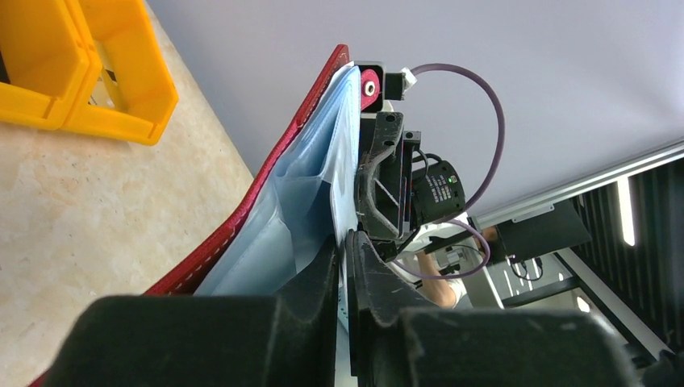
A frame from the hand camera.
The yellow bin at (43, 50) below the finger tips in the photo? no
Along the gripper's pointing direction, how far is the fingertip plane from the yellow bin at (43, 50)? roughly 204 millimetres
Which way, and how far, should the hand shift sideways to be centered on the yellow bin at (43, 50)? 262 millimetres left
